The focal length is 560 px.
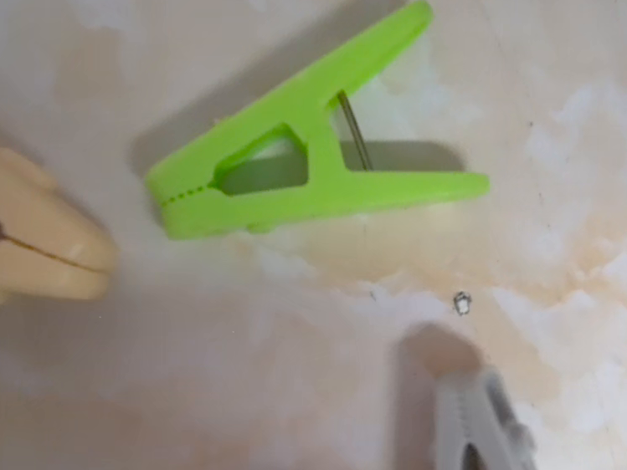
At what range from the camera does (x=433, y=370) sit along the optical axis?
91 mm

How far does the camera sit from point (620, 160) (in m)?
0.10

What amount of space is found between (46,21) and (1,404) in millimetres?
49

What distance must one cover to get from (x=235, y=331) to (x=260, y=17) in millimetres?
44

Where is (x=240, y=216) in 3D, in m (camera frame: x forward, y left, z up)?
(0.082, 0.009, 0.002)

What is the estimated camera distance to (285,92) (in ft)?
0.27

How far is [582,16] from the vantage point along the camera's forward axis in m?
0.10

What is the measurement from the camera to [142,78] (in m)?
0.09

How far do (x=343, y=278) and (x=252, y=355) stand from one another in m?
0.02

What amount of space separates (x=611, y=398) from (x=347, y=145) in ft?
0.21

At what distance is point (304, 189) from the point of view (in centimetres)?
8.2

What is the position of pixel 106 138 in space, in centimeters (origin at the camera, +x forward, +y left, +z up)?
(9.0, 2.7, 1.2)

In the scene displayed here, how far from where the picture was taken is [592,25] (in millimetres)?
97

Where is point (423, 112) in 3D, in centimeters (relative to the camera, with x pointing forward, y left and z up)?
(9.4, -1.9, 1.9)

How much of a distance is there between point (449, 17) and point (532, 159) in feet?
0.08

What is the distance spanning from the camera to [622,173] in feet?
0.31

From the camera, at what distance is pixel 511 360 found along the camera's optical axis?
9.2cm

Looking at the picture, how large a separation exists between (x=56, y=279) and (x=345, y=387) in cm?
4.1
